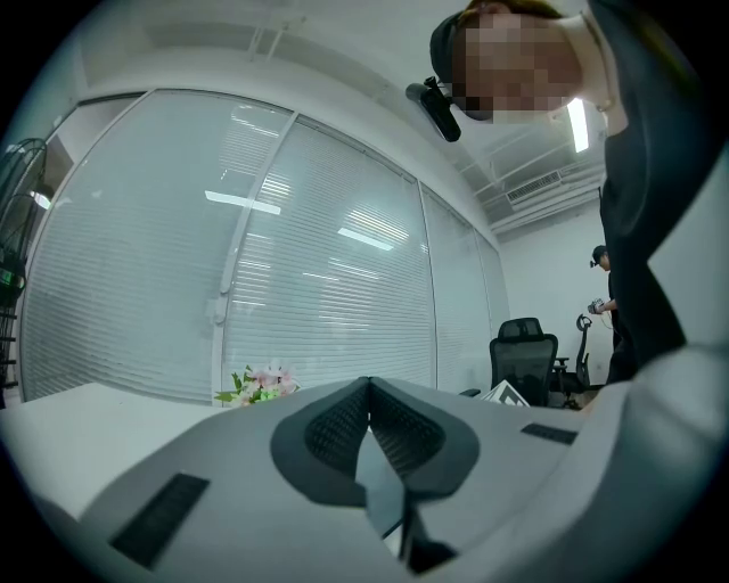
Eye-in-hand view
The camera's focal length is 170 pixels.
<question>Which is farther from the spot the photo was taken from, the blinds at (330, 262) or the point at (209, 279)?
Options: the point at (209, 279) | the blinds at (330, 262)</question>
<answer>the blinds at (330, 262)</answer>
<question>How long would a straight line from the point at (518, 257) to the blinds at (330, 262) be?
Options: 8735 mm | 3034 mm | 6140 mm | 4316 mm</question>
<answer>3034 mm</answer>
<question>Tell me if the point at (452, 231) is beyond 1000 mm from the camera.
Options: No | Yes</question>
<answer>Yes</answer>
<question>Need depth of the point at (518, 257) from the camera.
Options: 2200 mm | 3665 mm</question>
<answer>2200 mm</answer>
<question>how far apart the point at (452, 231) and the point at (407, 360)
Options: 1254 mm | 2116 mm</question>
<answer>1254 mm</answer>
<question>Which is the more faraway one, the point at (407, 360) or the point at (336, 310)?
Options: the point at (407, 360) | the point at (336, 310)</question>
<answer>the point at (407, 360)</answer>
